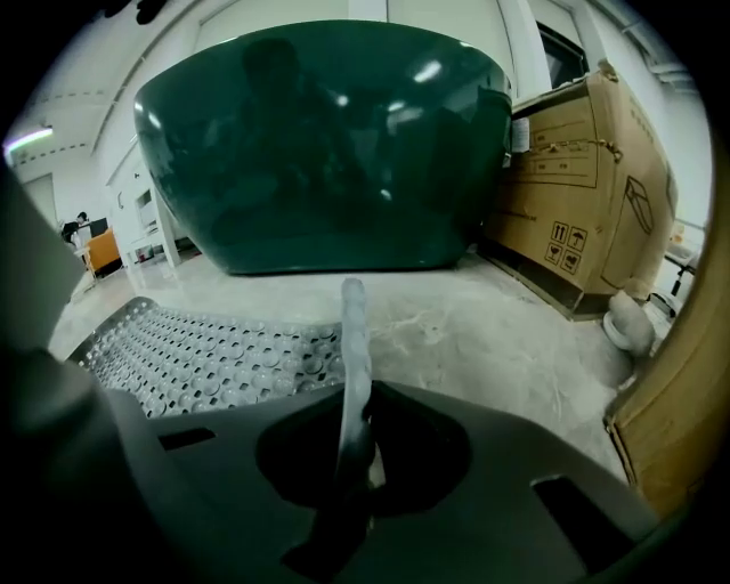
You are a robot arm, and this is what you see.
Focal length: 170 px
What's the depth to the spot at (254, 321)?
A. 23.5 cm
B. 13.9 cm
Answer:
A
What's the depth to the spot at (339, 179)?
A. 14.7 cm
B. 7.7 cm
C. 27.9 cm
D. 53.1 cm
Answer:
C
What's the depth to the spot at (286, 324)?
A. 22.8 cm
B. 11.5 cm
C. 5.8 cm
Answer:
A
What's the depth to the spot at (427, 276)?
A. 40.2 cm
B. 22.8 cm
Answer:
A
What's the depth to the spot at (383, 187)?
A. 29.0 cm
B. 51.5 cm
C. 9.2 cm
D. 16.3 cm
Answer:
A
